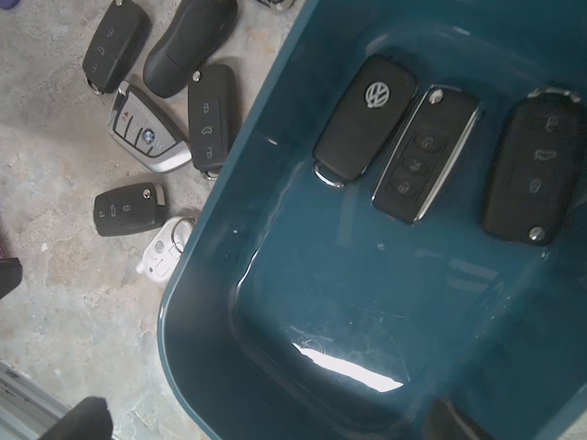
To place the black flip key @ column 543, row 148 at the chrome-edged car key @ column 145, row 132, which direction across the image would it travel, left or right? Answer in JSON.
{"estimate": "left"}
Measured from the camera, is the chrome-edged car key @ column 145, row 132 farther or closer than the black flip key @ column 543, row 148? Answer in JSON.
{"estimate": "farther"}
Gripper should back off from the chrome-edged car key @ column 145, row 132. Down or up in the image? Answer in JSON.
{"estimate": "down"}
